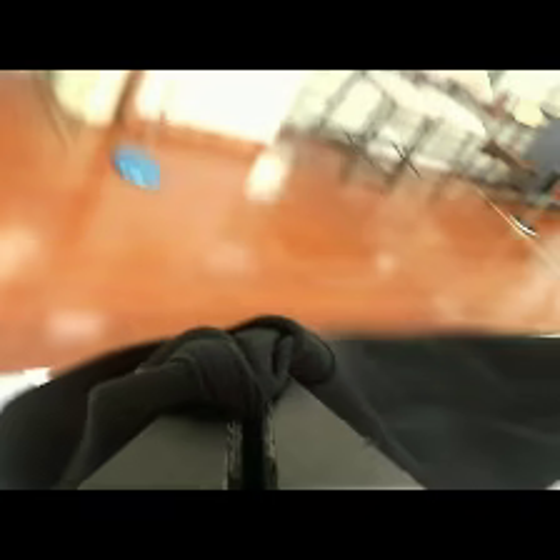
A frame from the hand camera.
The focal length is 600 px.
Is the gap between the camera and the spot at [426, 303] smaller than 2 m? Reply YES or NO. -> YES
